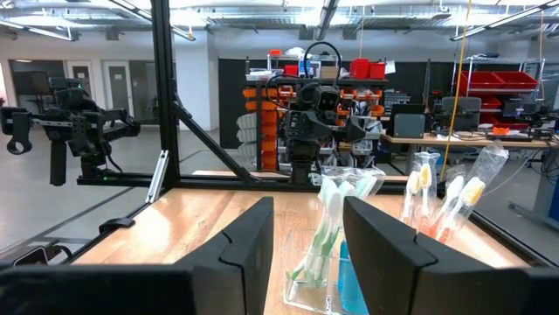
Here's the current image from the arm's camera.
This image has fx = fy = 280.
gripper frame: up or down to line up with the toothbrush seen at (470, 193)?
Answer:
You'd move down.
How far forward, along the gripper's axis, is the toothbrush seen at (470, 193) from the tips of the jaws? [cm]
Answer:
About 18.9 centimetres, forward only.
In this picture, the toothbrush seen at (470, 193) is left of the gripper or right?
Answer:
right
